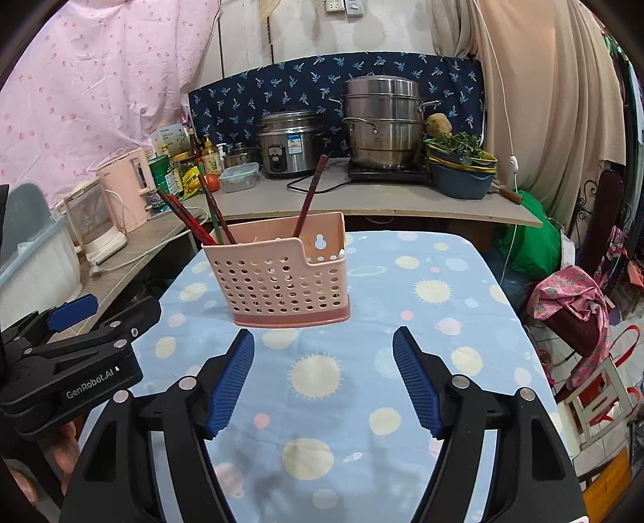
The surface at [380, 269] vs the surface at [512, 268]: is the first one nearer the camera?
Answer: Yep
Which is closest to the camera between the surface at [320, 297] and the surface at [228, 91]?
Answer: The surface at [320, 297]
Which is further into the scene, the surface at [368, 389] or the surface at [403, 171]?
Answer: The surface at [403, 171]
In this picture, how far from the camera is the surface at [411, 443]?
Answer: 205 millimetres
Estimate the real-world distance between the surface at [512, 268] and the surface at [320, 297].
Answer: 820 millimetres
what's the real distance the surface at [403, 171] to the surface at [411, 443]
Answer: 762 millimetres
